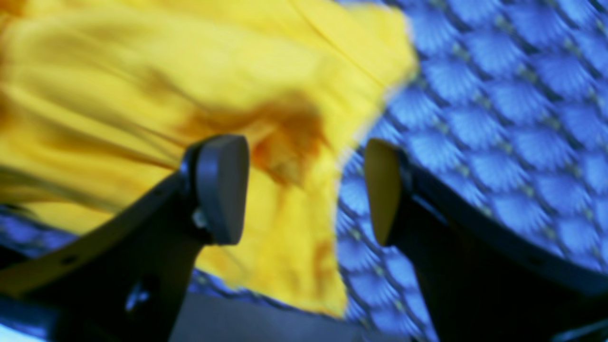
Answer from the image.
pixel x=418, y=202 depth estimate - 2.9 in
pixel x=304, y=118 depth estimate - 5.8 in
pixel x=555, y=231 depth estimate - 6.6 in
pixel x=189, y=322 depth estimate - 7.4 in
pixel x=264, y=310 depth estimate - 7.3 in
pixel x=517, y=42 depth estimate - 5.8 in
